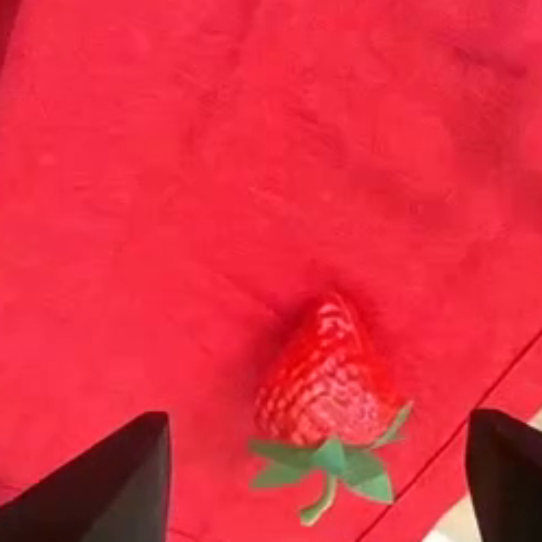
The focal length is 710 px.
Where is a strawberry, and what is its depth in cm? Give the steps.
Pixel: (331, 412)
Endpoints: (257, 397), (401, 425)
Size in pixels = √((401 - 257)² + (425 - 397)²) = 147 px
True size ≈ 3.3 cm
Distance = focal length · true size / size in pixels = 710 · 3.3 / 147 = 15.9 cm
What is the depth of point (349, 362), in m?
0.15
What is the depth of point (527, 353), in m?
0.17
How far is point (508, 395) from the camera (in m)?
0.17
